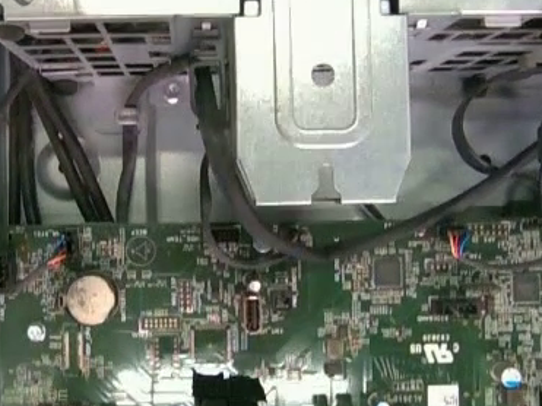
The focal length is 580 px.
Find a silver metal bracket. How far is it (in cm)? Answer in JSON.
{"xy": [319, 60], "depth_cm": 16.2}
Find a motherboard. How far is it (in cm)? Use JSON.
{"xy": [520, 378], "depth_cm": 24.2}
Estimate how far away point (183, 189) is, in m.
0.26
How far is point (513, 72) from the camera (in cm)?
25.0
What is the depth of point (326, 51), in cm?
16.2
